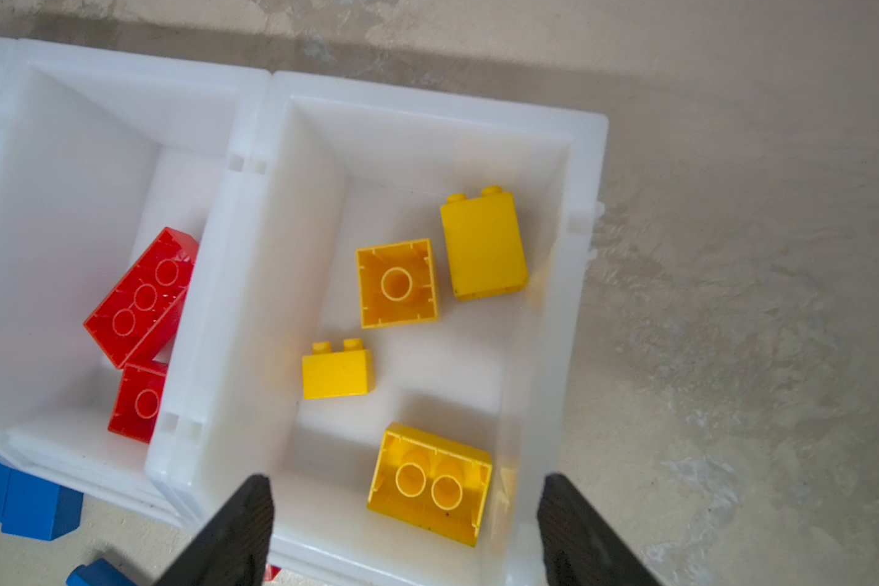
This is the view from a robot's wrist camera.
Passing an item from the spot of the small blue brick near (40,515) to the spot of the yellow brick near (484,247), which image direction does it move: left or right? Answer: right
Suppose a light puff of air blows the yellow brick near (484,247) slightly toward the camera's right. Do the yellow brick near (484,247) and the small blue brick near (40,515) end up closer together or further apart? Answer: further apart
